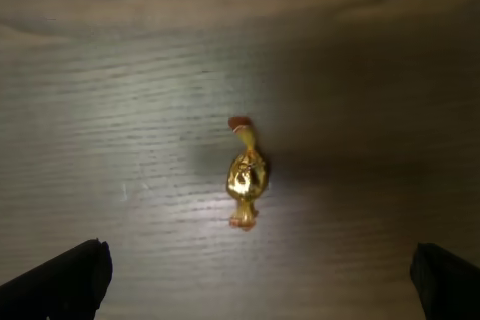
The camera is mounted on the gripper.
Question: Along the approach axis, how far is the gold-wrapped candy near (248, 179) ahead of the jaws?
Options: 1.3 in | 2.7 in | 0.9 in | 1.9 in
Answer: 2.7 in

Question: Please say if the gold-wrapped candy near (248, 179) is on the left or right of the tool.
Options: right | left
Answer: left

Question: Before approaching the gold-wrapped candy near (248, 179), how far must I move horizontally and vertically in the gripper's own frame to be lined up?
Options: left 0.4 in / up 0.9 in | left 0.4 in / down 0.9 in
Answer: left 0.4 in / down 0.9 in

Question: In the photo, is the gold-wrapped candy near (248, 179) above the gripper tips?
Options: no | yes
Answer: yes

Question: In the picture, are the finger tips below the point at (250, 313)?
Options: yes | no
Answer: no

